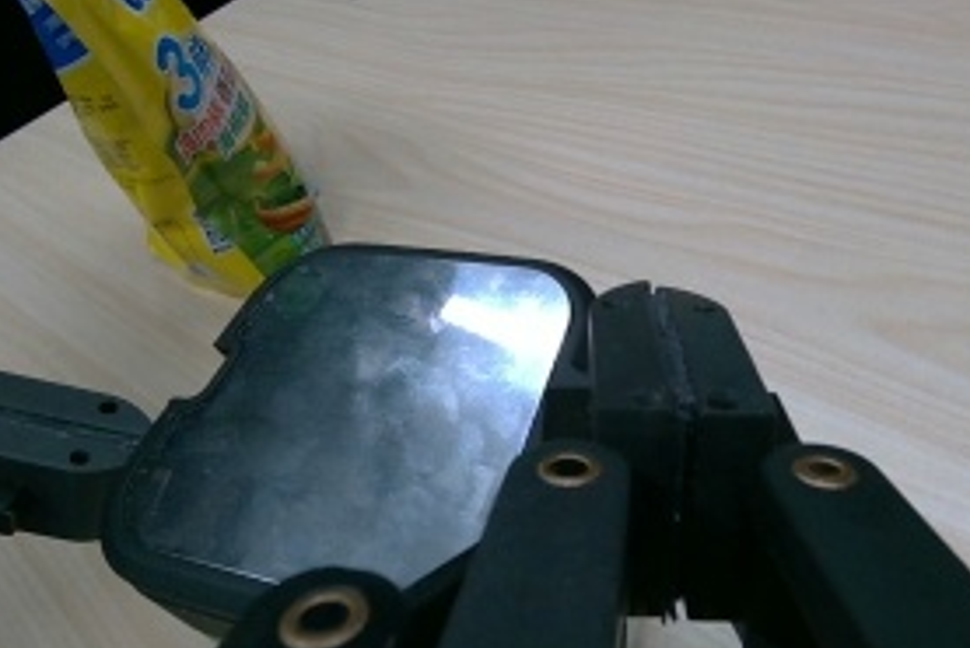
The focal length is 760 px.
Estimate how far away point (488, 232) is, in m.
0.30
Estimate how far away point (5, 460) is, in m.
0.12
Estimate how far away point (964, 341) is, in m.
0.22
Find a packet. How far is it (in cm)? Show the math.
Location: (169, 113)
Opposite edges: (72, 104), (199, 29)
Size in the image = √((199 - 72)² + (104 - 29)²) = 147 px
Real size ≈ 4.4 cm
Depth = focal length × real size / size in the image = 760 × 4.4 / 147 = 22.7 cm
